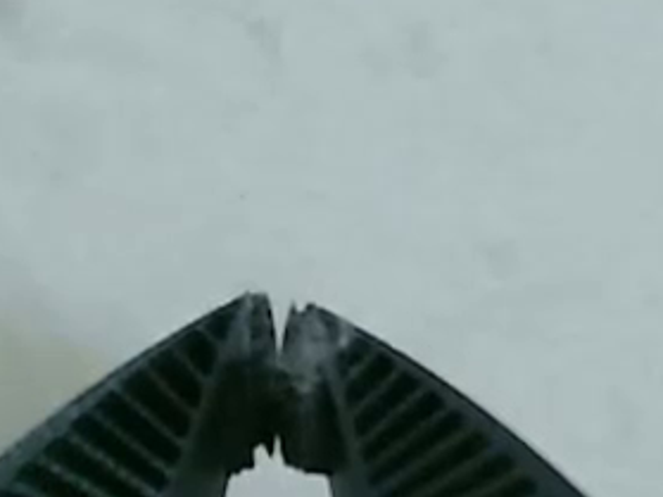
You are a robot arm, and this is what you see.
Need to know the nearer one: the spot at pixel (267,374) or the spot at pixel (350,32). -> the spot at pixel (267,374)
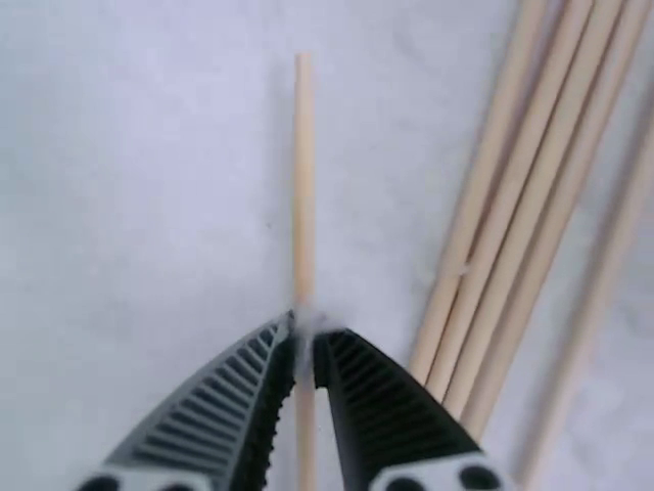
Need to know the nearer one: the spot at pixel (495,80) or the spot at pixel (133,317). -> the spot at pixel (495,80)
